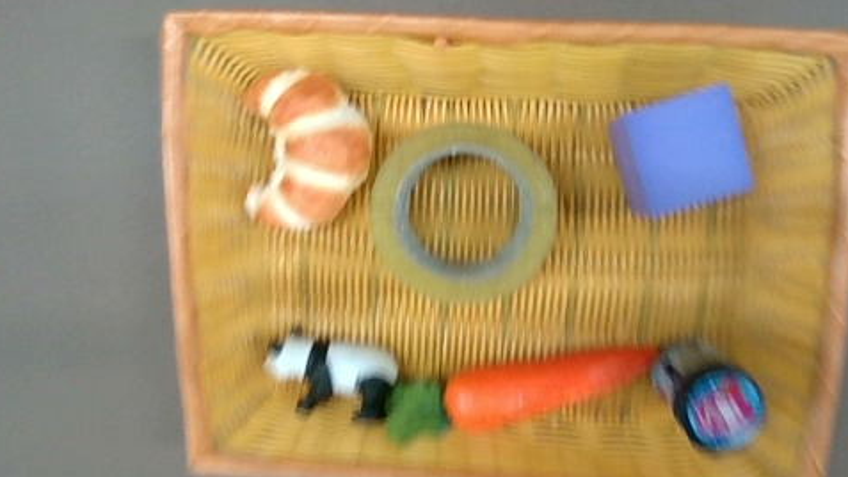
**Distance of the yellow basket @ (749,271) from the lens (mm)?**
447 millimeters

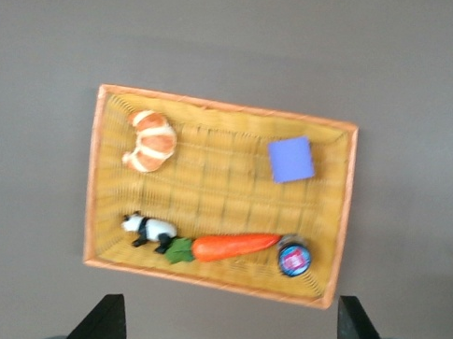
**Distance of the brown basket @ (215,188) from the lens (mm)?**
610 millimeters

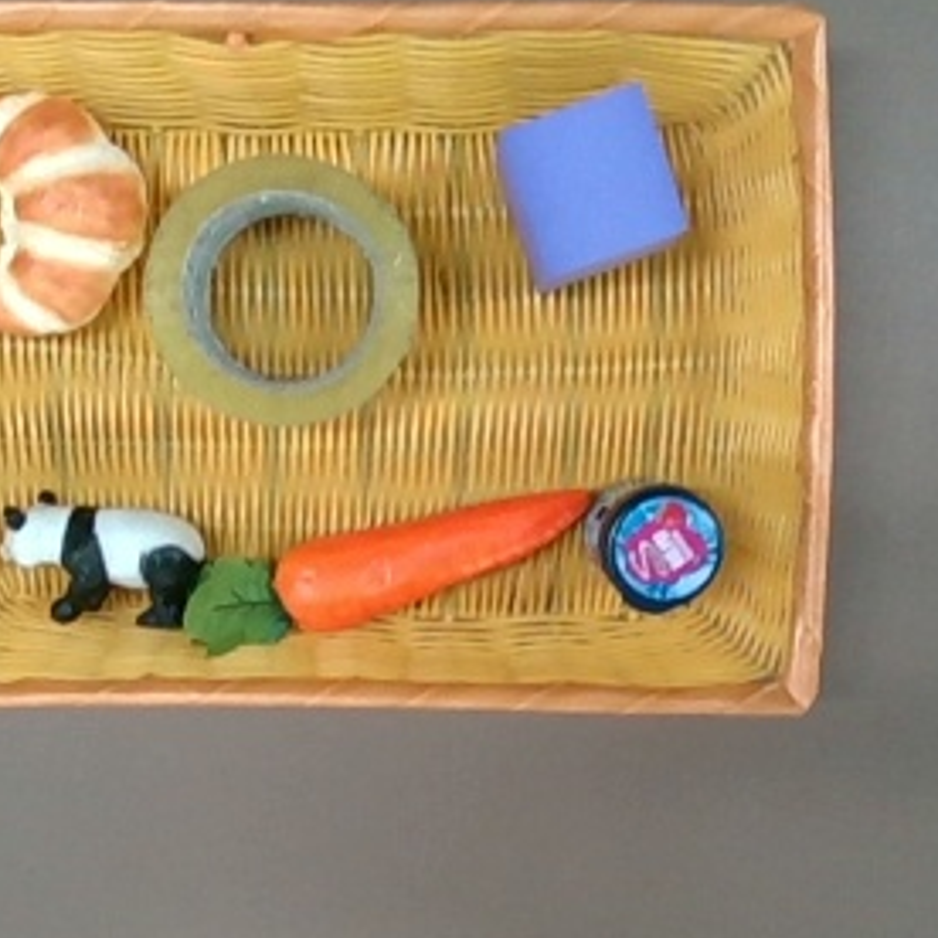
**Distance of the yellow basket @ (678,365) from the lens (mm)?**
590 millimeters

